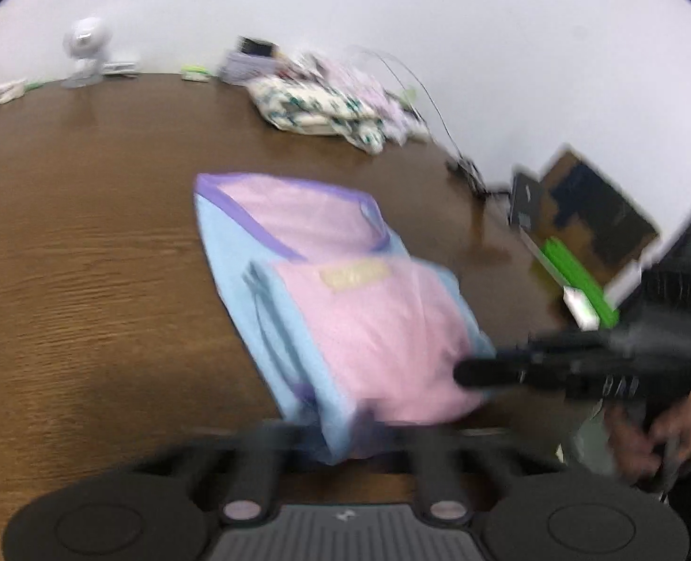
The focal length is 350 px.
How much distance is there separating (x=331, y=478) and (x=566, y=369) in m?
0.136

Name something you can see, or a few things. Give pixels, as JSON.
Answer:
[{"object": "small yellowish label", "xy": [354, 272]}]

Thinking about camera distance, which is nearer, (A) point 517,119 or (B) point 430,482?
(B) point 430,482

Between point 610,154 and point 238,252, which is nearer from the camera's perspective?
point 238,252

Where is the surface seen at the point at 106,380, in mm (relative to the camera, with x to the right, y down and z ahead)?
(-116, 44, 134)

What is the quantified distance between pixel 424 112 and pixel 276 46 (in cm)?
43.3

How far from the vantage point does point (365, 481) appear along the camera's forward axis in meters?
0.147

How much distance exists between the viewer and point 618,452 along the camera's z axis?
16.1 cm

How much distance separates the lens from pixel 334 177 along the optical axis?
386 millimetres

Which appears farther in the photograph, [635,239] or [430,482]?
[635,239]

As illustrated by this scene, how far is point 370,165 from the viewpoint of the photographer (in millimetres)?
458

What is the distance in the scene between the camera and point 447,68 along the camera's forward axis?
75.4 centimetres

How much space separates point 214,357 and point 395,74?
2.649 feet

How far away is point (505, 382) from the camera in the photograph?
18.1 centimetres

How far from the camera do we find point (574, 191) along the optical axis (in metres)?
0.812

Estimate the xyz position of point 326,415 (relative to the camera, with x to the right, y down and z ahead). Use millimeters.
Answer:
(-9, 60, 148)

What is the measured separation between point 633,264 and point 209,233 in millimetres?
985

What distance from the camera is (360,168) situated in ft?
1.426
